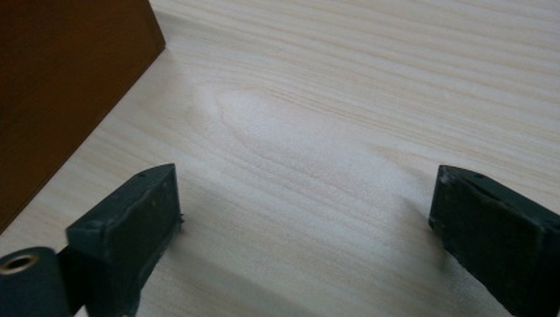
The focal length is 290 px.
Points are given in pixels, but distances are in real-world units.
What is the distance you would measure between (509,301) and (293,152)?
0.075m

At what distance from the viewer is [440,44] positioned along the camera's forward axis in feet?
0.463

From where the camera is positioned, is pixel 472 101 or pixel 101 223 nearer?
pixel 101 223

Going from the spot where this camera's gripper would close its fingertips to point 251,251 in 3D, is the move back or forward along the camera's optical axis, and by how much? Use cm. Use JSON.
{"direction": "back", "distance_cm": 1.7}

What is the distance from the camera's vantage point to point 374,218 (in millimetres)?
100

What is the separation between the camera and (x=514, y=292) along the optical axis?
63 mm

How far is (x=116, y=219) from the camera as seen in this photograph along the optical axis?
5.7 cm

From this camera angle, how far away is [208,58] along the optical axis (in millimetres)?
137

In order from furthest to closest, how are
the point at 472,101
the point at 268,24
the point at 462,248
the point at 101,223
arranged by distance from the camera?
the point at 268,24 → the point at 472,101 → the point at 462,248 → the point at 101,223

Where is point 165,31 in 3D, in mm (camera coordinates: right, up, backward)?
(-58, 66, -147)

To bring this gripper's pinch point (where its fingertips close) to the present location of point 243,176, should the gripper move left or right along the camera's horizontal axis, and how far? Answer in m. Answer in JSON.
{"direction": "left", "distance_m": 0.022}

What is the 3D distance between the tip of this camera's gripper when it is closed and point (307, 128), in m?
0.022

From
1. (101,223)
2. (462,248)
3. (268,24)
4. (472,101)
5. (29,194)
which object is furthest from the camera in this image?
(268,24)

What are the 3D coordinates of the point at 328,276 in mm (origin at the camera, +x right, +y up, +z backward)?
(16, -37, -91)

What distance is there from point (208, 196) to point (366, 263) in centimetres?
5.9

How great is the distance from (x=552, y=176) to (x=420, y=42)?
0.262 ft

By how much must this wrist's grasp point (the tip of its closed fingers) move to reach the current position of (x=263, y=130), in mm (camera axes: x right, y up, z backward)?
(-15, 20, -5)

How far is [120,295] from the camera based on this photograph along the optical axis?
0.059 meters

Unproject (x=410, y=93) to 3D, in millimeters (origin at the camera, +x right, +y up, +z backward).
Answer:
(58, 29, -126)

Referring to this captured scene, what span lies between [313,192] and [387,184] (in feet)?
0.091

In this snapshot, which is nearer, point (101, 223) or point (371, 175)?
point (101, 223)

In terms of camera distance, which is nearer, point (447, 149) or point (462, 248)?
point (462, 248)

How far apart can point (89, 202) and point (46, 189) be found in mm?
18

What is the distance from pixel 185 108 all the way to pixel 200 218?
0.050m

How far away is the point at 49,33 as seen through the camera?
3.53 inches

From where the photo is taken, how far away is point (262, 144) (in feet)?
0.375

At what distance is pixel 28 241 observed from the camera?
0.317 ft
